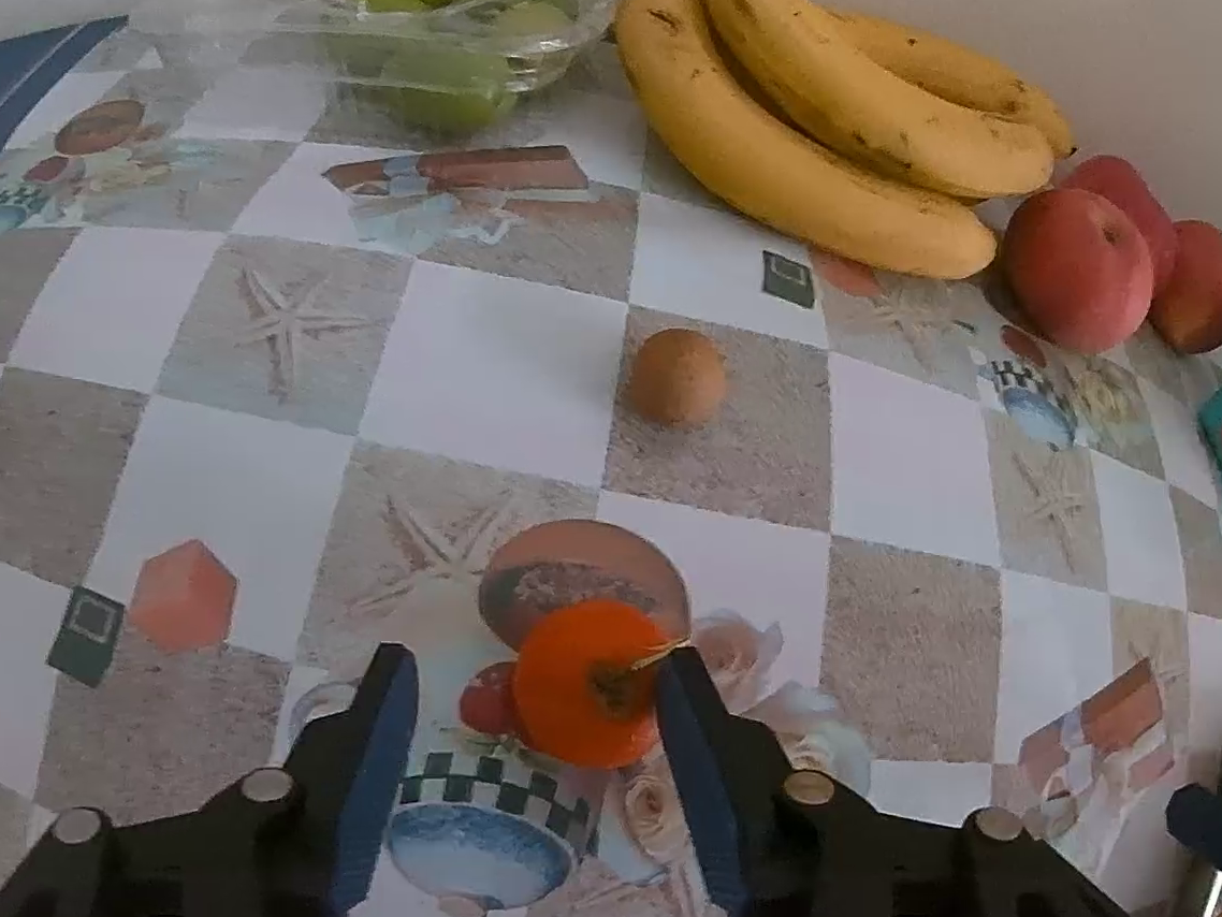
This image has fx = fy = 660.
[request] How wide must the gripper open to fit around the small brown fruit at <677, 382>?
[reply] 2.6 centimetres
